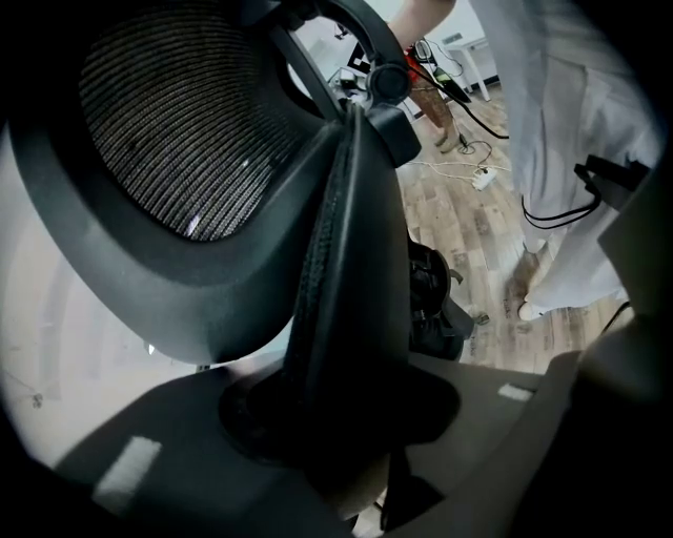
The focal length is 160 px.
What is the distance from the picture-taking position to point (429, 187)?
47.82 inches

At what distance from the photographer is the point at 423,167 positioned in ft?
4.412

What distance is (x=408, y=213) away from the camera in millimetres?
1305

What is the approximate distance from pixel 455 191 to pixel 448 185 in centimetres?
10.7

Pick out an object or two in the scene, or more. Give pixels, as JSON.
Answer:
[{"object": "backrest", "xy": [342, 252]}]

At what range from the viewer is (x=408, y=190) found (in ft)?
4.572

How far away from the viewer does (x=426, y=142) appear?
1.407 m

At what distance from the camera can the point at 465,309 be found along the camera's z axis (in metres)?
0.737

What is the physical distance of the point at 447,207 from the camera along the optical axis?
103.1cm

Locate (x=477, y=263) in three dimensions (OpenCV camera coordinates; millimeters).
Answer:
(847, -34, 763)

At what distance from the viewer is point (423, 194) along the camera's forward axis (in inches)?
49.04

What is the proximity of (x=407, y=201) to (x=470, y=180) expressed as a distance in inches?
22.93

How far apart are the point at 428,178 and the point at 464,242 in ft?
2.586

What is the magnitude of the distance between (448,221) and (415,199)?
425 mm

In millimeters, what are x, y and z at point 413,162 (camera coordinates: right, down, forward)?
(862, -1193, 1467)
